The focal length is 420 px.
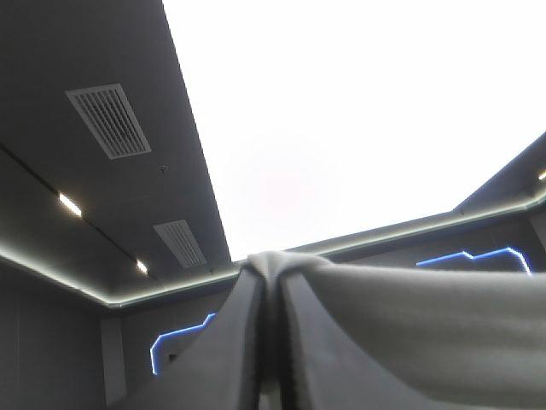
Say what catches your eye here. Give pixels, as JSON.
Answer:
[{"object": "T-shirt", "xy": [426, 317]}]

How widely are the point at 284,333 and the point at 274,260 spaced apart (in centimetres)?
3.0

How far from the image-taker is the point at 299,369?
0.227ft

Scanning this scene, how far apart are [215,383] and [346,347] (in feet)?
0.083

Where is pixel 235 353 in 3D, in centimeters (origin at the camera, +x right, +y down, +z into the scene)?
(-0.6, 3.0, 7.4)

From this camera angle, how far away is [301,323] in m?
0.085

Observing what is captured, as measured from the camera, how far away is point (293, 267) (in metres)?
0.113

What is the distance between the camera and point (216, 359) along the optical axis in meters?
0.072

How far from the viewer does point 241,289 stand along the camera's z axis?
100mm

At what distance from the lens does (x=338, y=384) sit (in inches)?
2.53

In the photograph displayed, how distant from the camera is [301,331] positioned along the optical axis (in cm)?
8.1

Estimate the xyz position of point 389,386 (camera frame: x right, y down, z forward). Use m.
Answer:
(0.018, 0.030, 0.064)

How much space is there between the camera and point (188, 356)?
73mm

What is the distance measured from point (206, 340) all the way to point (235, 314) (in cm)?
1.1

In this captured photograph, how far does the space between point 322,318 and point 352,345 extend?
0.011 metres
